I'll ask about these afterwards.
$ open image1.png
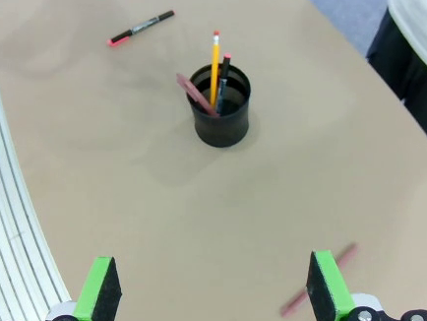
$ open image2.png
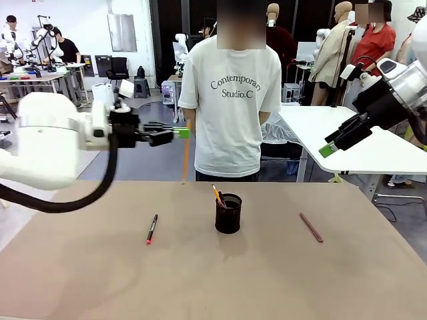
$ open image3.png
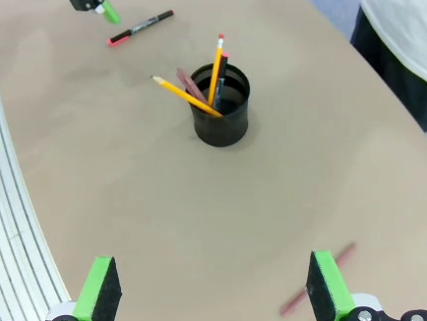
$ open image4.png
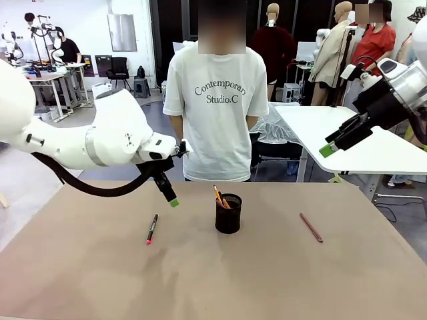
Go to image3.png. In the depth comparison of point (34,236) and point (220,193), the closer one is point (220,193).
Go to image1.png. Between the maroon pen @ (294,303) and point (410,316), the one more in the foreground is point (410,316).
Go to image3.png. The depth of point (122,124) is 554 millimeters.
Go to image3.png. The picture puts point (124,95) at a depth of 574 millimeters.
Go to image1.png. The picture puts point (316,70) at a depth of 567 millimeters.
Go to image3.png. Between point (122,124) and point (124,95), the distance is 55 millimeters.
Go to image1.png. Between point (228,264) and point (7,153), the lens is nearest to point (228,264).
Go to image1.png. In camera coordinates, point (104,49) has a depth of 611 millimeters.
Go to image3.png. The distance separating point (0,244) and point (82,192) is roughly 292 millimeters.
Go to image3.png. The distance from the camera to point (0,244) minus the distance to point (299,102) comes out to 83 millimeters.
